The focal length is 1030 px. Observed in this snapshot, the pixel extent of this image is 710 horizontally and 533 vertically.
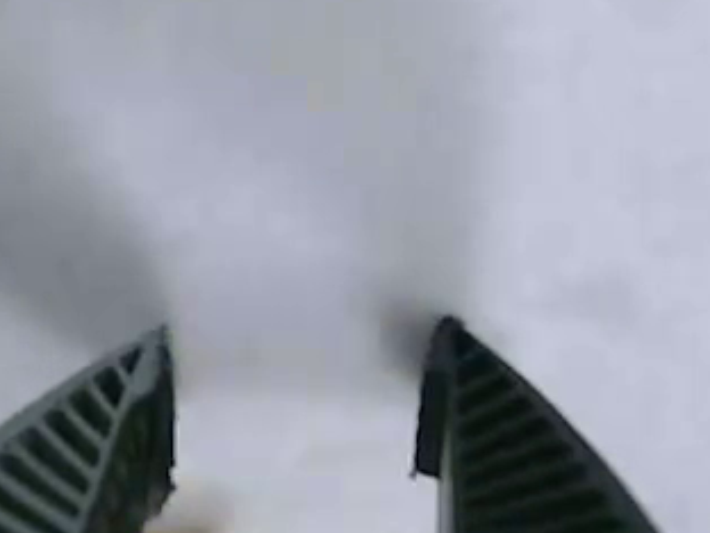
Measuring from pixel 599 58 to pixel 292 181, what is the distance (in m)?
0.034

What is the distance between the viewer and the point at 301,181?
111 mm

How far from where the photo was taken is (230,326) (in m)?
0.119

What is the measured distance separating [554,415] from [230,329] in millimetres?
37

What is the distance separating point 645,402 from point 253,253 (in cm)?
5.1

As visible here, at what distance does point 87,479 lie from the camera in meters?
0.097

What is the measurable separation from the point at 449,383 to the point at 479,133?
0.027 m

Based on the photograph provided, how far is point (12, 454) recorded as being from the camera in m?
0.096

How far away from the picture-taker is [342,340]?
4.79 inches

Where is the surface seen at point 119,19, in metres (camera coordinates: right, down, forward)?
(-0.024, -0.025, 0.100)

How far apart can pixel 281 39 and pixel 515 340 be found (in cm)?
4.6

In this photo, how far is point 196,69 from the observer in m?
0.104

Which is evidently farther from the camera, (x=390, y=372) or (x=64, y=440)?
(x=390, y=372)

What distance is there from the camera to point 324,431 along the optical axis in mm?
127

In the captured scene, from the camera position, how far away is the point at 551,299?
122 mm

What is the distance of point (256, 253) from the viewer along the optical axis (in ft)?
0.377

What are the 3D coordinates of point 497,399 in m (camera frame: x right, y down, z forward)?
(0.015, 0.014, 0.111)

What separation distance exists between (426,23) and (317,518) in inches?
2.55

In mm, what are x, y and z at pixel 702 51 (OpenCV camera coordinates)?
(35, -22, 110)

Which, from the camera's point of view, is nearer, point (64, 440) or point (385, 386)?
point (64, 440)
